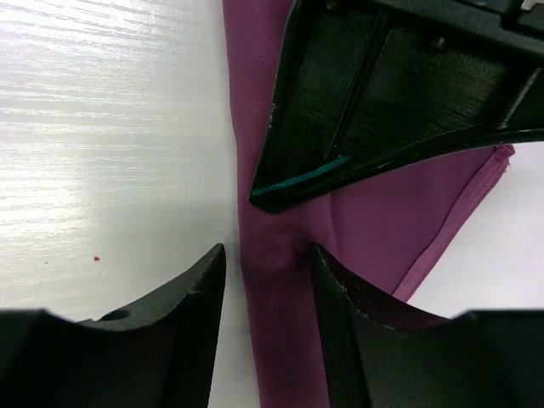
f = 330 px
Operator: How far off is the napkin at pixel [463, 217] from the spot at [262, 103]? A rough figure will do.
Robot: 6 in
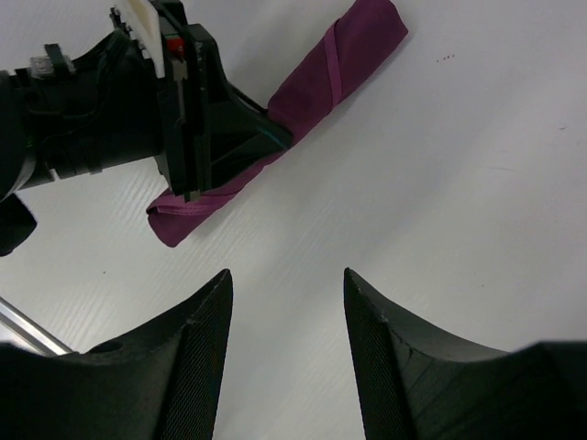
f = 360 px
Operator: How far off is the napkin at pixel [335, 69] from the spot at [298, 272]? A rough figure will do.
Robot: 7 in
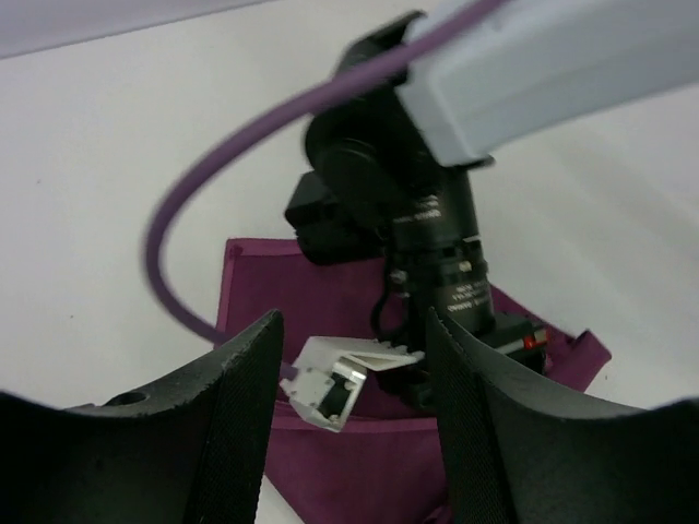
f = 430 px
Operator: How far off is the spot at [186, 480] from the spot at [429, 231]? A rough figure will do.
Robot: 8 in
